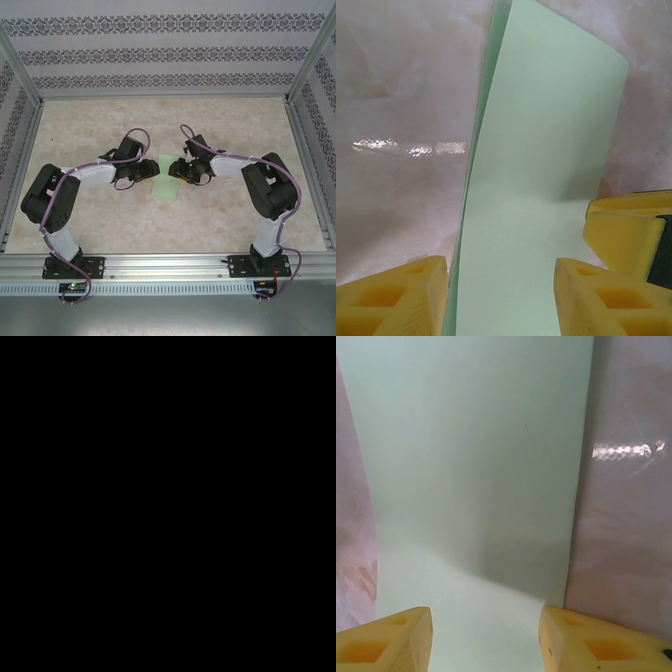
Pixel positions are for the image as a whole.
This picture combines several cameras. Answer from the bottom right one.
fingertips to the sheet @ [471, 444] (mm): 57
